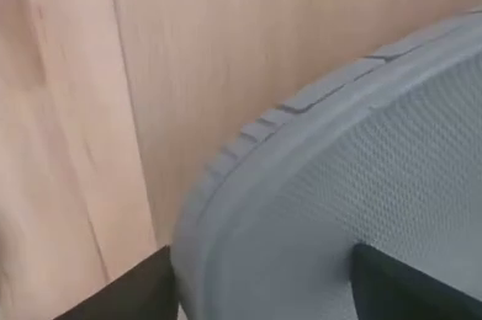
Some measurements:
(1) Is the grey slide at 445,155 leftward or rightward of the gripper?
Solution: Right.
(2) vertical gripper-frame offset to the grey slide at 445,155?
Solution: 2.7 cm up.
